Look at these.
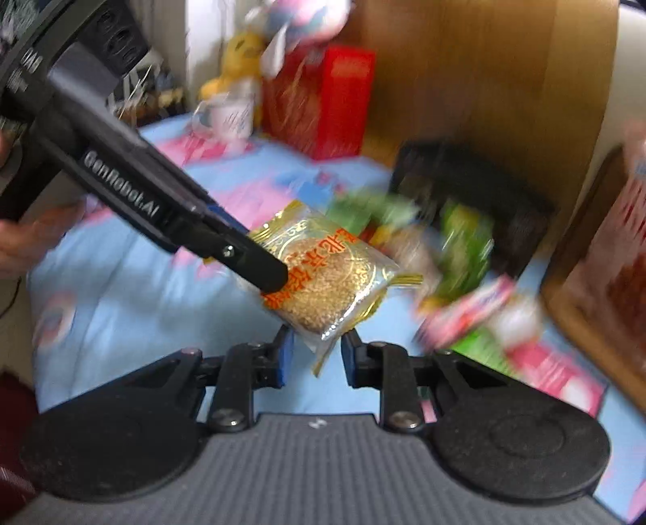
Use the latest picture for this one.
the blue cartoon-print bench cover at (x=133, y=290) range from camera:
0.24 m
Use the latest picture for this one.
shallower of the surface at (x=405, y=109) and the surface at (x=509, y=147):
The surface at (x=509, y=147)
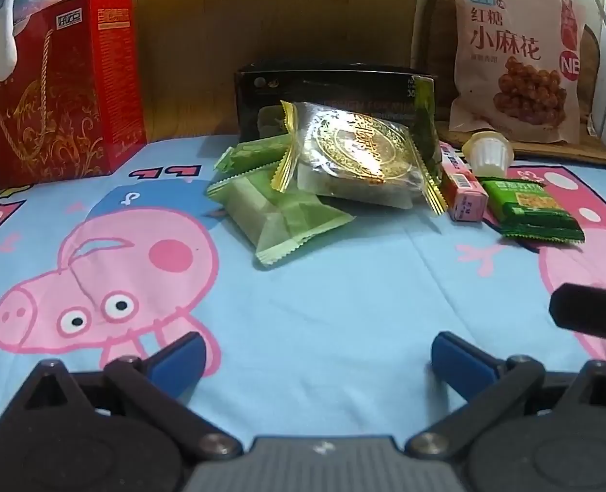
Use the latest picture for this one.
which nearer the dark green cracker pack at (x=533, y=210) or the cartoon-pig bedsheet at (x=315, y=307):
The cartoon-pig bedsheet
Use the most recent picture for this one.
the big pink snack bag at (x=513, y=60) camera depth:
0.35 m
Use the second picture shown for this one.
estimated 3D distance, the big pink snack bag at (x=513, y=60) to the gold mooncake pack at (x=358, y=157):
0.30 m
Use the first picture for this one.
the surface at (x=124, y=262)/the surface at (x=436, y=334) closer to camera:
The surface at (x=436, y=334)
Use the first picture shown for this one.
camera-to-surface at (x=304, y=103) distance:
0.42 m
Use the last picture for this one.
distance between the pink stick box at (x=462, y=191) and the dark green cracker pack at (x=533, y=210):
0.06 m
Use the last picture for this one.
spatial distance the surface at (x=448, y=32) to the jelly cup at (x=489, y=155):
0.26 m
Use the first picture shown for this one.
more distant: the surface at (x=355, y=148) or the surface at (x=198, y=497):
The surface at (x=355, y=148)
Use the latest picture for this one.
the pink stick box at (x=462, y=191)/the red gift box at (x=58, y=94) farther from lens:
The red gift box
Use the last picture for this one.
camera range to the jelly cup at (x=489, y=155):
0.27 m
